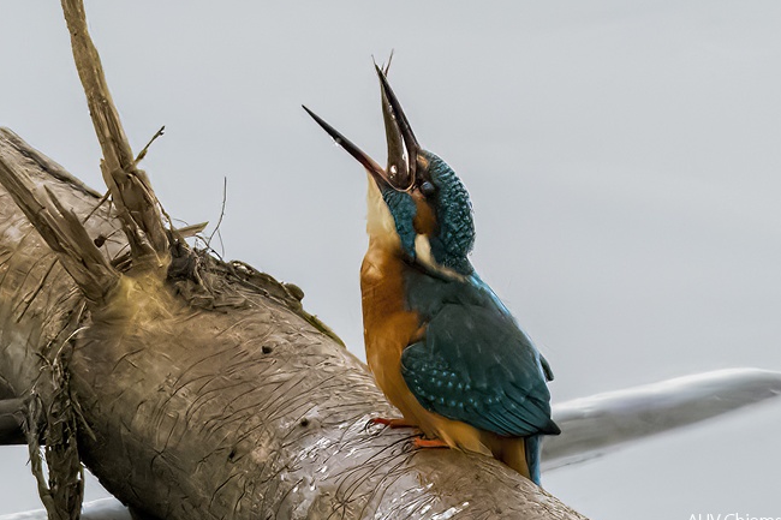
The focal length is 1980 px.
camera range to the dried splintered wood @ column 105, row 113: 29 inches.
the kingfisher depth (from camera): 27 inches.
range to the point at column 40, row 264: 31 inches.
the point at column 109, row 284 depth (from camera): 29 inches.
